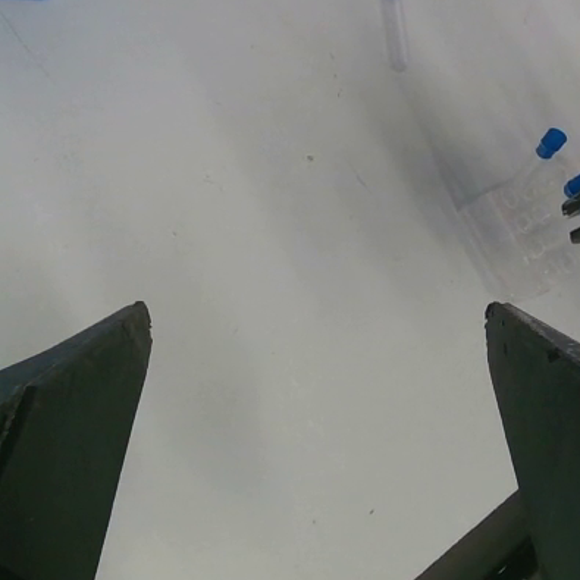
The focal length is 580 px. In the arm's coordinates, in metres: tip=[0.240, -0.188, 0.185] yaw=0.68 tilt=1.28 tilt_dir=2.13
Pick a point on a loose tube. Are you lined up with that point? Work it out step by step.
Loose tube: at (394, 18)
Where the gripper would land, going straight down: (196, 397)
Gap right in the picture ≈ 0.130 m
Gap up in the picture ≈ 0.291 m
Picture right, in the arm's axes = (cos(yaw), sin(yaw)) = (cos(0.68), sin(0.68)) = (0.778, 0.629)
Picture up, in the arm's axes = (-sin(yaw), cos(yaw)) = (-0.629, 0.778)
Move = gap right × picture right + gap up × picture up = 0.130 × (0.778, 0.629) + 0.291 × (-0.629, 0.778) = (-0.082, 0.308) m
New position = tip + move = (0.240, -0.188) + (-0.082, 0.308) = (0.158, 0.120) m
Distance to move = √((-0.082)² + 0.308²) = 0.319 m
Lined up (within 0.02 m)? 0.319 ≥ 0.02, so no
